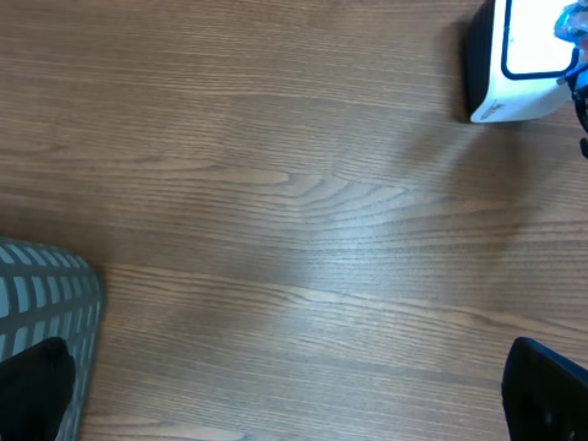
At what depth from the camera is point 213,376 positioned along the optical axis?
0.426 m

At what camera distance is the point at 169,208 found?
43.8 centimetres

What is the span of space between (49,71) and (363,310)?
451 mm

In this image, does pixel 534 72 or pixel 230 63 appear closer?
pixel 534 72

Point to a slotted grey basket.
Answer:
(9, 305)

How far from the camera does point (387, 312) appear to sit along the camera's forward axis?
1.442 ft

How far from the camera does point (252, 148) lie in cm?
44.7

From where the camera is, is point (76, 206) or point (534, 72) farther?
point (76, 206)

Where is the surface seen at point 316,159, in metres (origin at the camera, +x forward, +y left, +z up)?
(0.449, -0.025, 0.068)

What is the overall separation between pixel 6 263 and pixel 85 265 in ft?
0.488

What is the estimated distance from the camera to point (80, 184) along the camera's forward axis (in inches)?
17.15

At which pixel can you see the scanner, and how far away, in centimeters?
(517,61), 39.4 centimeters

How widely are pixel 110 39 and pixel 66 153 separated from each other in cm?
14.3

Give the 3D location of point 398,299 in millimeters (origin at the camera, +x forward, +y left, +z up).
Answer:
(441, -113, -86)

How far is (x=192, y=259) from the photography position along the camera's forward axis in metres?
0.435

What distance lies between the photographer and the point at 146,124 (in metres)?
0.444

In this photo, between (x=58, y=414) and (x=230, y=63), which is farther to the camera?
(x=230, y=63)

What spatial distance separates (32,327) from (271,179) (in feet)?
0.882

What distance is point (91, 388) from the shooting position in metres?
0.420
